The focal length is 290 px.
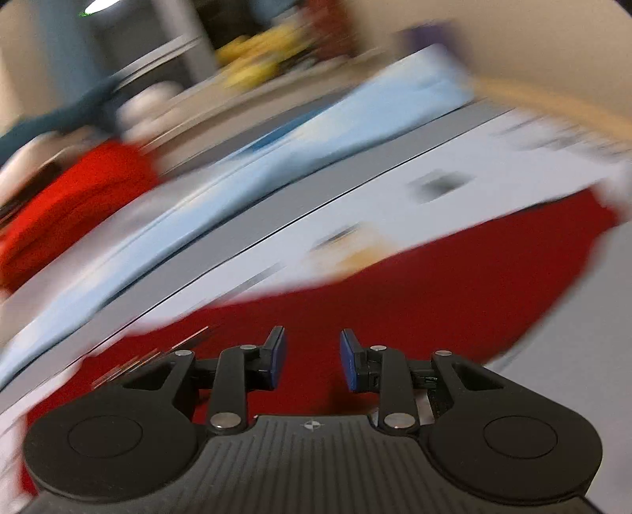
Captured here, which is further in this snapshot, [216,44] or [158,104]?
[216,44]

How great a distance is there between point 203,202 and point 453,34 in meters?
1.153

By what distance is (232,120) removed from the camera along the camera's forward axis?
3.436ft

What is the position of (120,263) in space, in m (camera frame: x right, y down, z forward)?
(-0.407, -0.004, 0.527)

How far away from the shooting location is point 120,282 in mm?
480

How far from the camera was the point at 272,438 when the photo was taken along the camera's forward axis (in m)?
0.053

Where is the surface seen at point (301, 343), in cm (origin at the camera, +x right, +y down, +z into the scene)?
(-0.9, 6.1, 22.6)

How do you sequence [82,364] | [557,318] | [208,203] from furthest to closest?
1. [208,203]
2. [82,364]
3. [557,318]

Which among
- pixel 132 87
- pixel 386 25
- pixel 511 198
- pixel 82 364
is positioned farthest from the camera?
pixel 132 87

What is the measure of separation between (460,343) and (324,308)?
0.115 meters

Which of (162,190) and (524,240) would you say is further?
(162,190)

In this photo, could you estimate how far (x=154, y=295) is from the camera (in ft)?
1.348

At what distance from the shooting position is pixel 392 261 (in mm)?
281

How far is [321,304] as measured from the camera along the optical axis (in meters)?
0.253

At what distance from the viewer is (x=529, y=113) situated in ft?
1.492

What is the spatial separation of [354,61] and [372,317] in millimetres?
1280

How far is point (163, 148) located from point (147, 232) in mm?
628

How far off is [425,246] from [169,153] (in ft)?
3.585

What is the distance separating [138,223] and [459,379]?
71.0 centimetres

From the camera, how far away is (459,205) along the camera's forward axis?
32.3 cm

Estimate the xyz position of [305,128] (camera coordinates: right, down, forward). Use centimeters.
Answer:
(-2.1, -31.5, 63.2)

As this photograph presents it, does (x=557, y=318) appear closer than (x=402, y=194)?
Yes

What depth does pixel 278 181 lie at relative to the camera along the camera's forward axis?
21.32 inches
